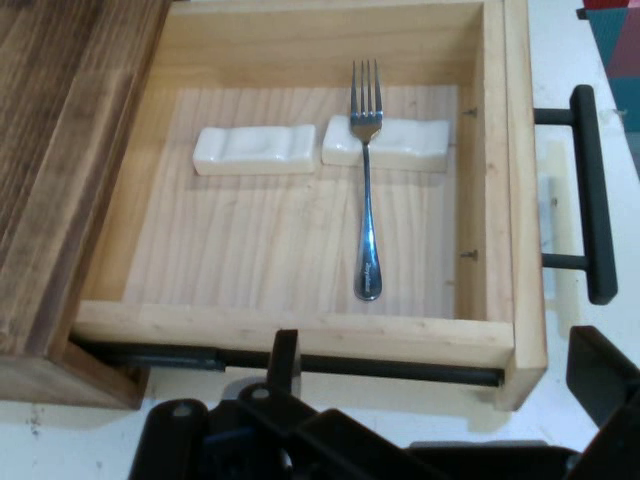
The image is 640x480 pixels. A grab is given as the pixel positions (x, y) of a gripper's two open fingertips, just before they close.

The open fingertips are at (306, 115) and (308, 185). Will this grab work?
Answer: No

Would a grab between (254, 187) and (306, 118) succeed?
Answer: Yes

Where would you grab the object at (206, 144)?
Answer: [[252, 185], [264, 124]]

